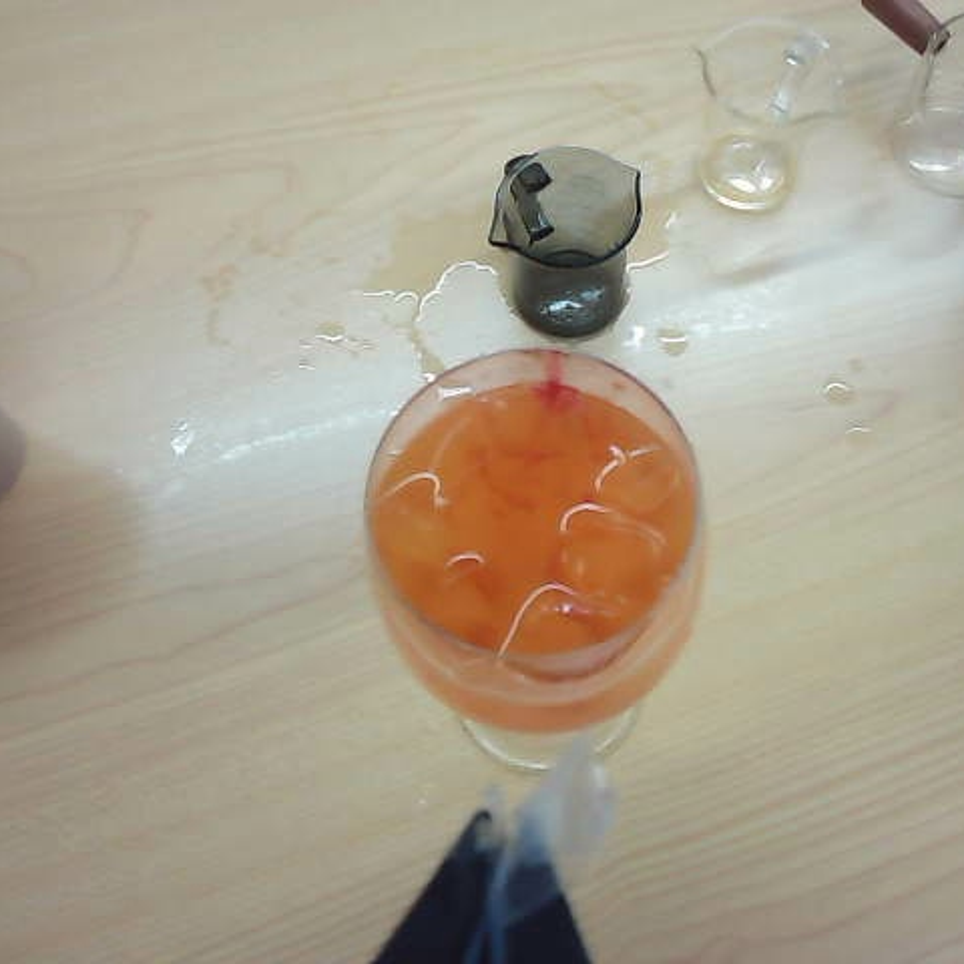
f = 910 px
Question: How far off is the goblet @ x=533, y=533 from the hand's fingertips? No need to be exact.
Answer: Around 10 cm

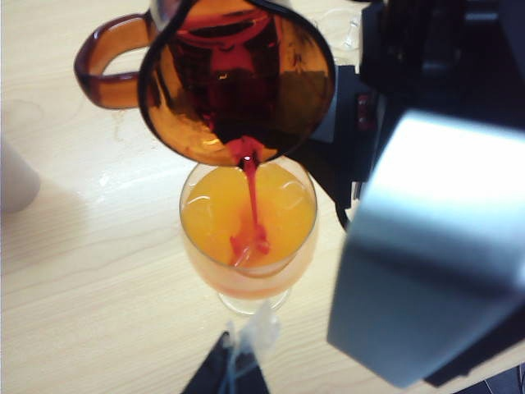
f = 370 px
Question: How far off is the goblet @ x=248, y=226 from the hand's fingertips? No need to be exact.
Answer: Around 9 cm

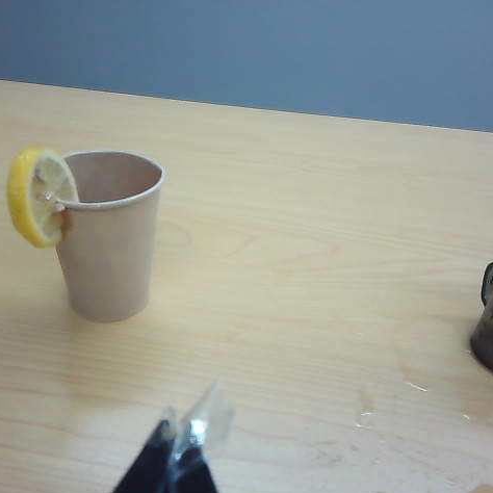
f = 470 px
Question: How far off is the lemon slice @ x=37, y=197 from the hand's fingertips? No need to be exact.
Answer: Around 18 cm

